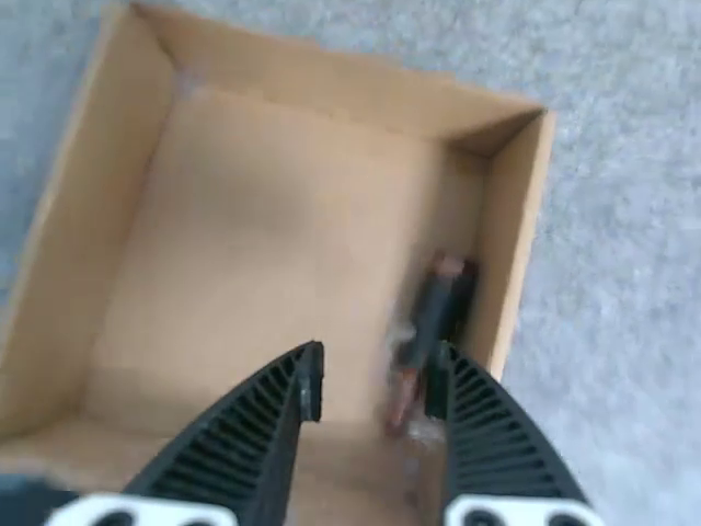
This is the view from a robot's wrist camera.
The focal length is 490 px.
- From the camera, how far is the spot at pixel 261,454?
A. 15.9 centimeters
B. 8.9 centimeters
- B
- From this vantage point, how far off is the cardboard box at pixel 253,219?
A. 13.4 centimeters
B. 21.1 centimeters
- B
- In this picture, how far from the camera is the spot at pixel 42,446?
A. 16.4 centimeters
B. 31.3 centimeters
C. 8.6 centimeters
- A
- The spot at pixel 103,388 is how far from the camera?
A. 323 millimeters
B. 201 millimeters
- B
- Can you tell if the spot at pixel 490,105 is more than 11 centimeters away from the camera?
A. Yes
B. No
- A
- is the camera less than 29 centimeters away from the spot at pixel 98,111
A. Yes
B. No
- A
